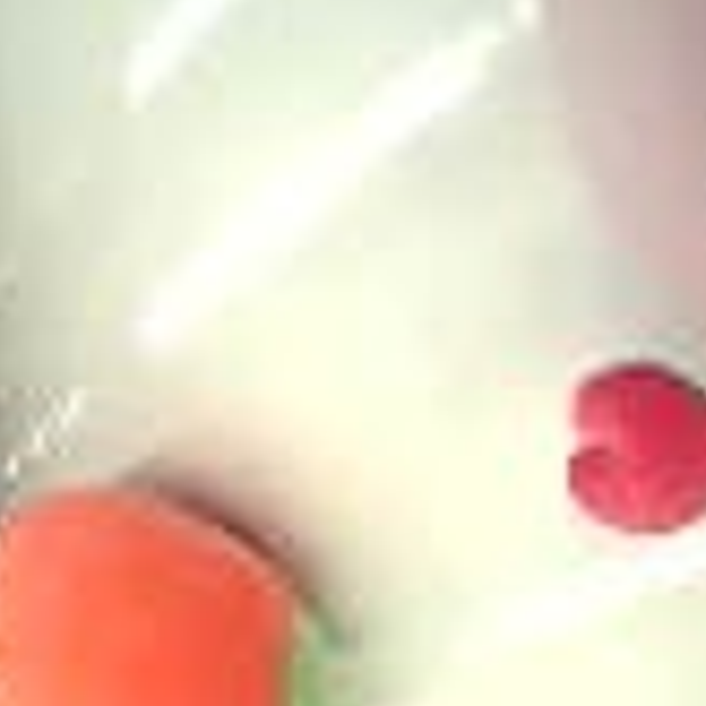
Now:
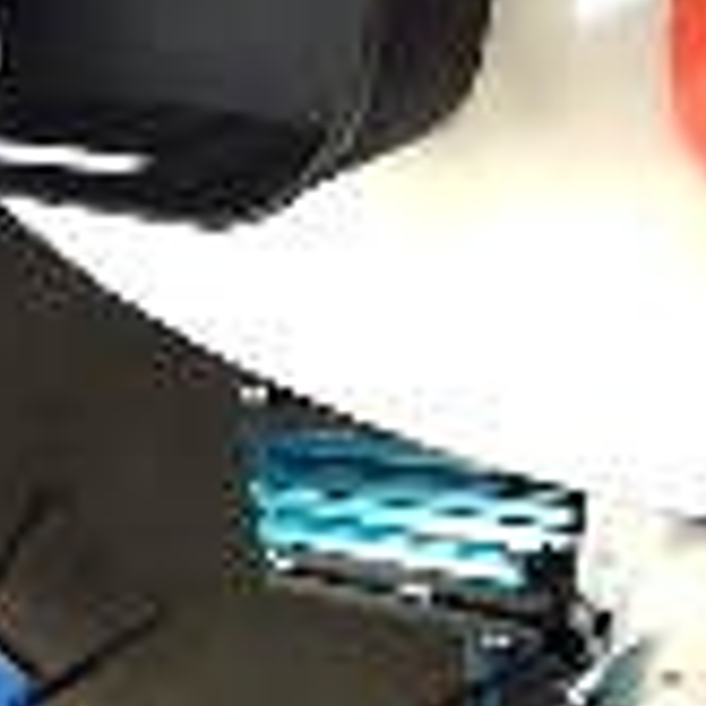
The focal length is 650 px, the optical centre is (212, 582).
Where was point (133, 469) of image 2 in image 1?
hidden
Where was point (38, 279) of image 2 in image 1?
out of view
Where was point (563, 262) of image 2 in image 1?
out of view
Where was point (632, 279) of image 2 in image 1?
out of view
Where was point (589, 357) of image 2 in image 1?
out of view
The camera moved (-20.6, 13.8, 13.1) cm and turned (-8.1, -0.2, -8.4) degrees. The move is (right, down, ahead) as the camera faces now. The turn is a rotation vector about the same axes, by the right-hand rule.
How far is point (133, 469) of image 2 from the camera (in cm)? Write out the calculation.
In image 1: hidden, so can't triangulate
Depth by eye ~ 167.1 cm
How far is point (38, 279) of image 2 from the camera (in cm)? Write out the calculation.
In image 1: out of view, so can't triangulate
Depth by eye ~ 148.0 cm
